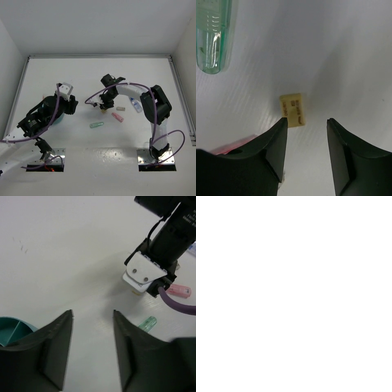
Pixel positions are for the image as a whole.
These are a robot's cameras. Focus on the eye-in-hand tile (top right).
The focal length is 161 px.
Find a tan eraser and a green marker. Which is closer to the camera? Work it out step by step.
Tan eraser: pixel (292, 110), depth ≈ 16.2 cm
Green marker: pixel (212, 36), depth ≈ 13.5 cm
Compare the depths: 13.5 < 16.2
Closer to the camera: green marker
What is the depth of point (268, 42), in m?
0.15
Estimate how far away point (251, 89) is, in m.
0.16
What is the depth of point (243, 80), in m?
0.16
